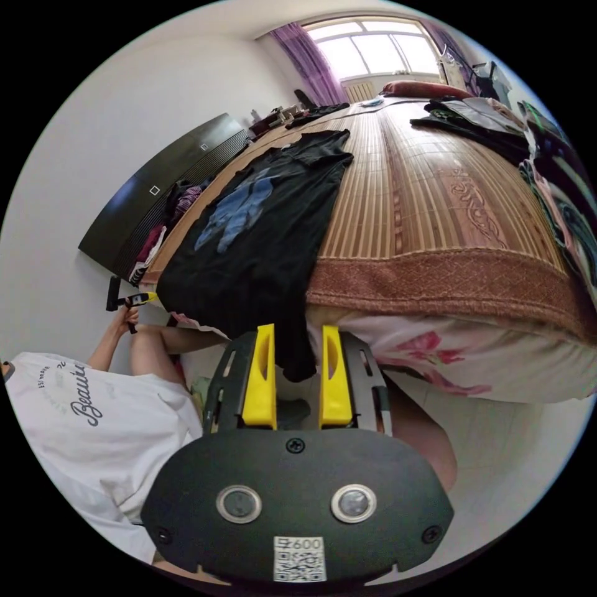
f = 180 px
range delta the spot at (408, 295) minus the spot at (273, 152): -74.0 cm
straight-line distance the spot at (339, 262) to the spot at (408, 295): 14.8 cm
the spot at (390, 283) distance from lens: 26.4 cm
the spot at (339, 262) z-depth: 33.5 cm
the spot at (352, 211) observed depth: 37.7 cm
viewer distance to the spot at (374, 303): 27.2 cm
